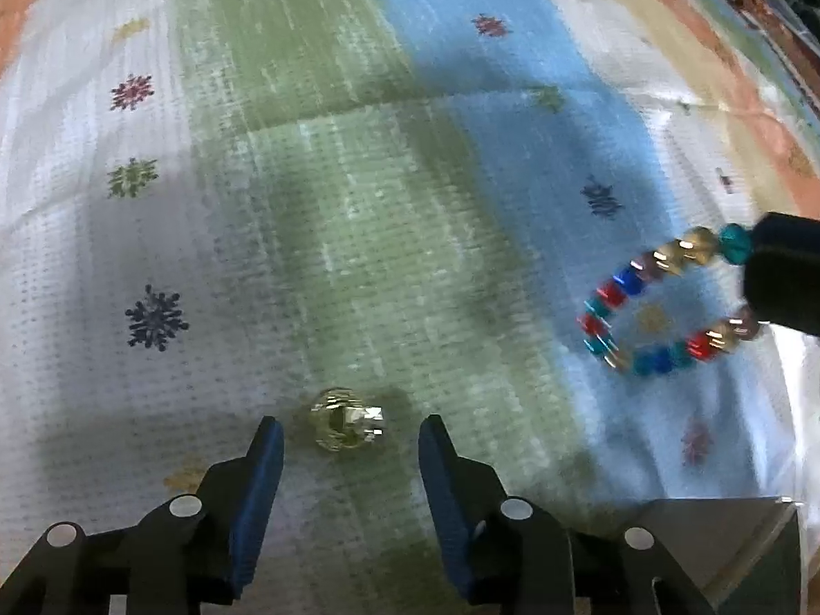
The small gold charm located at (343, 423) has a width of 1 inch.
